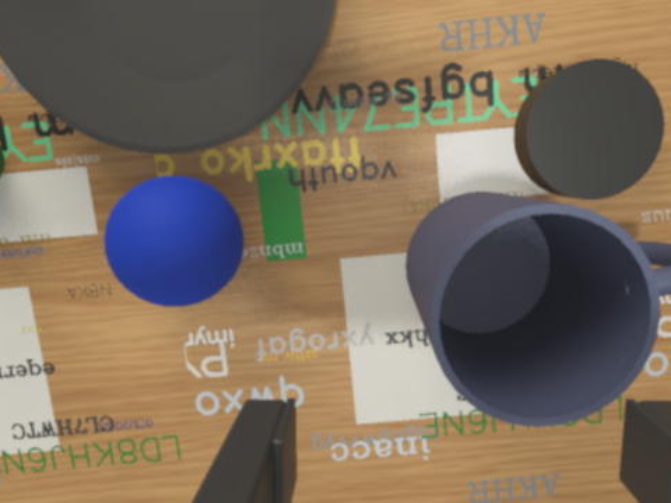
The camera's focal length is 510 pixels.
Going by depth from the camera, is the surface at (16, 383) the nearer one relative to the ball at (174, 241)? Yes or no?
no

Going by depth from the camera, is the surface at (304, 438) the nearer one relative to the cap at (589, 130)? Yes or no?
no

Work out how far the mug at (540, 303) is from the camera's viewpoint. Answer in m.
Estimated at 0.243 metres.

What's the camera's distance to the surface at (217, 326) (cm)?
Depth: 26.2 centimetres.

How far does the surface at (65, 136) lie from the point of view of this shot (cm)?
The depth is 25.1 centimetres.

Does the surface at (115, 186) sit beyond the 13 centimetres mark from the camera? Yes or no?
yes

